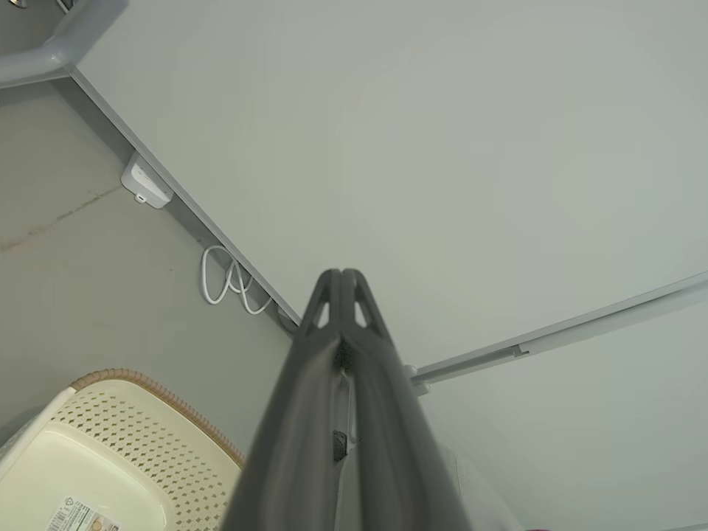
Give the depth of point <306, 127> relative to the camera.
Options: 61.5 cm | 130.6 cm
61.5 cm
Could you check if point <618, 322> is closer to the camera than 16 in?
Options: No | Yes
No
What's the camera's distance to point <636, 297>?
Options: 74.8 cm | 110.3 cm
74.8 cm
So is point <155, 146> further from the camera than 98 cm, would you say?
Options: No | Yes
No
